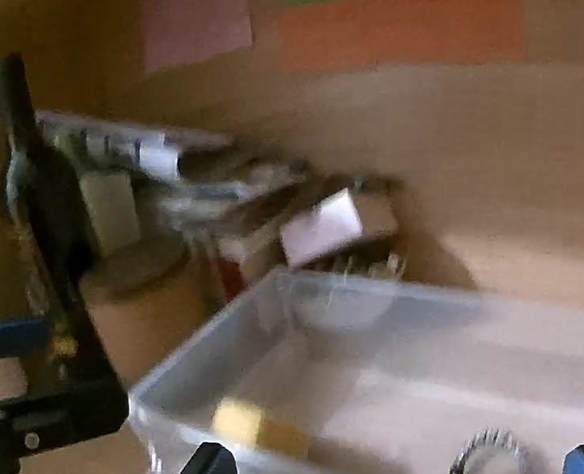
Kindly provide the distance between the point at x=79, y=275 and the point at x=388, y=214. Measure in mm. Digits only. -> 255
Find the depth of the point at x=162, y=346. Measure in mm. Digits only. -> 328
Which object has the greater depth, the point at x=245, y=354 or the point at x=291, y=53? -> point at x=291, y=53
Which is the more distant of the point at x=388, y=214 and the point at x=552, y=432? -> point at x=388, y=214
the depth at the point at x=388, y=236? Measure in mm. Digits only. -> 397
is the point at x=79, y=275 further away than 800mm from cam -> no
